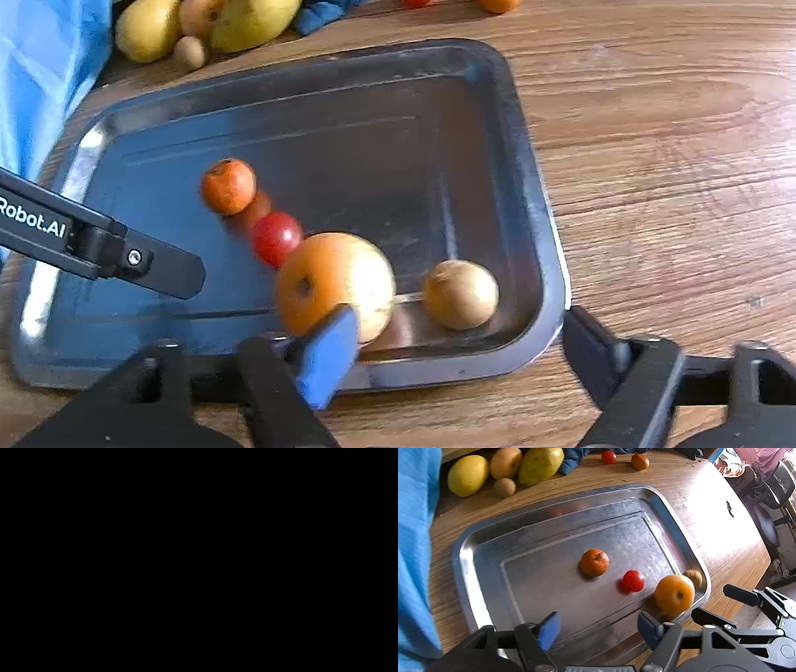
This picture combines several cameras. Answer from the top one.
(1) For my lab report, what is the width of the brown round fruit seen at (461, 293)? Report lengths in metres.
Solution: Approximately 0.031 metres
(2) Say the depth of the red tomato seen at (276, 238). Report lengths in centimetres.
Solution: Approximately 20.8 centimetres
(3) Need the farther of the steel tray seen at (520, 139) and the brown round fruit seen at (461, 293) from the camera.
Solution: The steel tray
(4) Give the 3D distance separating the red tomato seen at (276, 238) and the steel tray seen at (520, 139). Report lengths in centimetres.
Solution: Approximately 12.3 centimetres
